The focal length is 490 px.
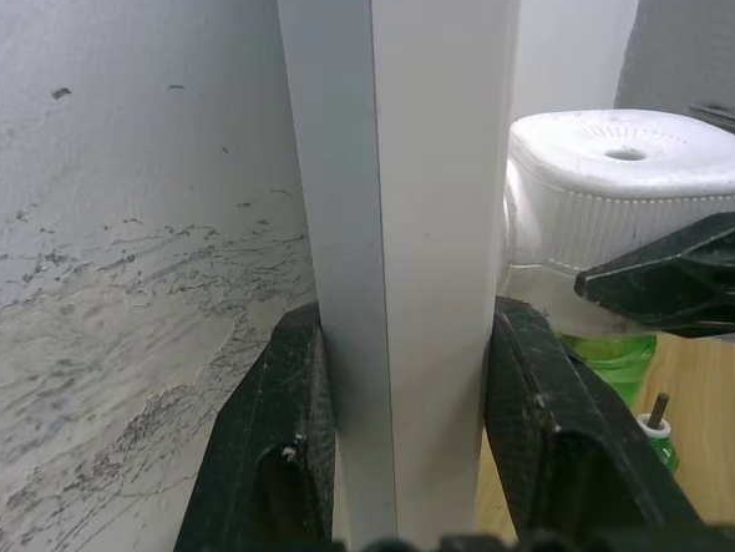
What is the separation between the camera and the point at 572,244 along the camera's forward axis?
0.110 meters

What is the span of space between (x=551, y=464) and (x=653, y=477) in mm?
12

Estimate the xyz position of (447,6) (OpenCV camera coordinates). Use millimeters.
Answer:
(10, -32, 59)

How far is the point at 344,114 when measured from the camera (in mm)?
63

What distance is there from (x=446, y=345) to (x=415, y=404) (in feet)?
0.040

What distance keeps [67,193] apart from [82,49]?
2.5cm

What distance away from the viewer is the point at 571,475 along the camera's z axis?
0.063m

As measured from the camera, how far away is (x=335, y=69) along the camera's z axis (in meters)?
0.061

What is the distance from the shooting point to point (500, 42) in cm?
6.2

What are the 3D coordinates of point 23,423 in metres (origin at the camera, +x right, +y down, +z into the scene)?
(-0.066, 0.028, 0.091)

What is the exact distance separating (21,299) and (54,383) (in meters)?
0.019

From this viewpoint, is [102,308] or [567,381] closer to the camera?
[567,381]

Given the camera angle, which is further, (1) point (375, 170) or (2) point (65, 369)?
(2) point (65, 369)

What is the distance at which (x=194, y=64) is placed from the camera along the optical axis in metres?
0.101

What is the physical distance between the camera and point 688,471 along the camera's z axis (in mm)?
386

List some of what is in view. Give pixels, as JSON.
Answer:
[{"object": "green bottle", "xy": [609, 356]}]

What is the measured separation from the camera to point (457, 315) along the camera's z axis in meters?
0.076
